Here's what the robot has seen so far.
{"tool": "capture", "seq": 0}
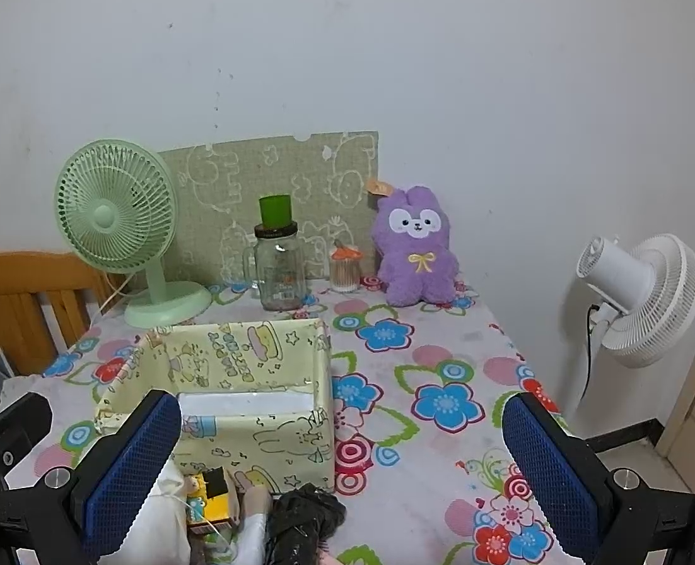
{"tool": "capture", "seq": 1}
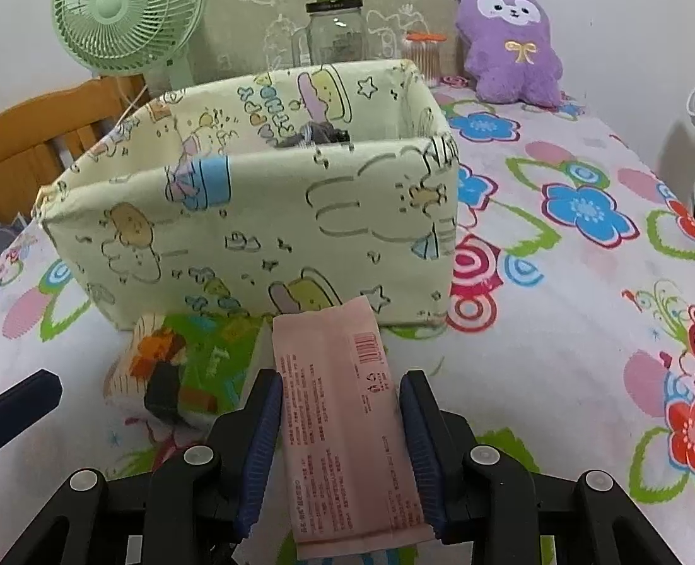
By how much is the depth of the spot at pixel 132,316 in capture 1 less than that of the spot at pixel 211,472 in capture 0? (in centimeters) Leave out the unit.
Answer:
8
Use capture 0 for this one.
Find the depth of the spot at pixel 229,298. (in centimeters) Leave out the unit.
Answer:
72
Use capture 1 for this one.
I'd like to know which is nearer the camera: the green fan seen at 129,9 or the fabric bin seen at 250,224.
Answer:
fabric bin
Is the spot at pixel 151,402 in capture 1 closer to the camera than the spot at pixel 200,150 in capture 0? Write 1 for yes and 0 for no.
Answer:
1
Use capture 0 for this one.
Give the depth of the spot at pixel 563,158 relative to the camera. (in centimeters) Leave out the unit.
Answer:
71
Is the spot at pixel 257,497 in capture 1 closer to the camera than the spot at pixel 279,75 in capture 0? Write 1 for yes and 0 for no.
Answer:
1
